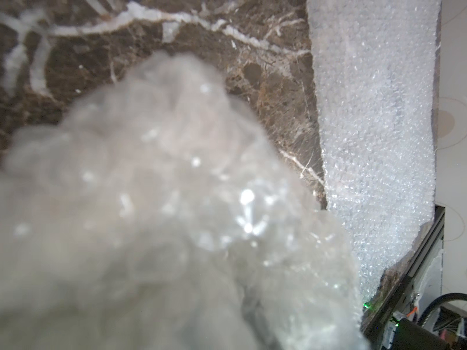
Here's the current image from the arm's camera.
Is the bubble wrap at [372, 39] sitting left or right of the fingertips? right
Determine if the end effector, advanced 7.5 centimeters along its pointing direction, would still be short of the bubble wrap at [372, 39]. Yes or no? yes
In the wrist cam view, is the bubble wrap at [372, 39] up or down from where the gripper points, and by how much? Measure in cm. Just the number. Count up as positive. +11.4
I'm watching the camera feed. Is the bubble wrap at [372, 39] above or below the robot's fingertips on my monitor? above
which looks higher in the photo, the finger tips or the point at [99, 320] the finger tips
